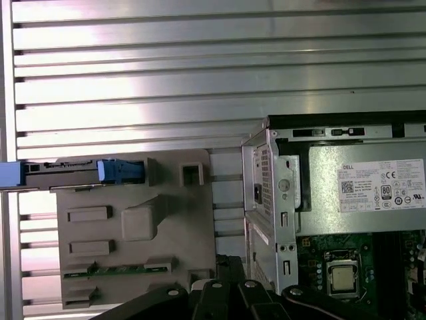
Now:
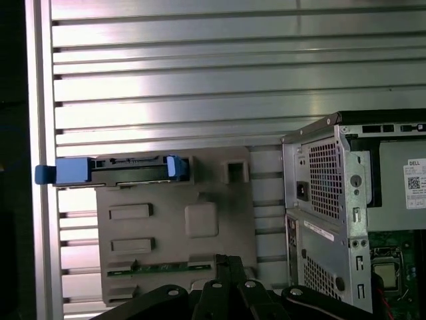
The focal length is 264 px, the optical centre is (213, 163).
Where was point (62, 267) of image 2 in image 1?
[23, 269]
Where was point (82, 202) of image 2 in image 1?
[44, 204]
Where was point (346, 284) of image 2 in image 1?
[275, 288]
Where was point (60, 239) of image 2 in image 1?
[20, 241]
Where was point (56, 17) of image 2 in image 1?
[17, 19]
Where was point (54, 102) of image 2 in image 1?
[16, 104]
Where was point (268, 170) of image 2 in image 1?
[232, 172]
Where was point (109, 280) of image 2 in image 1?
[67, 282]
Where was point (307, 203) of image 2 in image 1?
[261, 205]
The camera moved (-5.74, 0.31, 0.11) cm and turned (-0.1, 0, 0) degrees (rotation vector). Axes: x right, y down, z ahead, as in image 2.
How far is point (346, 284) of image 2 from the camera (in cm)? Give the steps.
In image 1: (275, 288)
Lens distortion: small
With the camera's turn undone = (275, 288) rotated by (0.1, 0, 0) degrees = (275, 287)
Disparity in x = 275 - 346 = -71 px
Pixels from centre = 275 - 213 = 62 px
Depth = (focal length * move right - pixels from centre * move ahead) / disparity = (264 * (-5.74) - 62 * 0.11) / (-71) = (-1515.36 - 6.82) / (-71) = -1522.18 / (-71) = 21.4 cm
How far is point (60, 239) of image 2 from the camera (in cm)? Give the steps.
In image 1: (20, 241)
Lens distortion: small
With the camera's turn undone = (20, 241) rotated by (0.1, 0, 0) degrees = (20, 240)
Disparity in x = 20 - 60 = -40 px
Pixels from centre = 20 - 213 = -193 px
Depth = (focal length * move right - pixels from centre * move ahead) / disparity = (264 * (-5.74) - (-193) * 0.11) / (-40) = (-1515.36 - (-21.23)) / (-40) = -1494.13 / (-40) = 37.4 cm
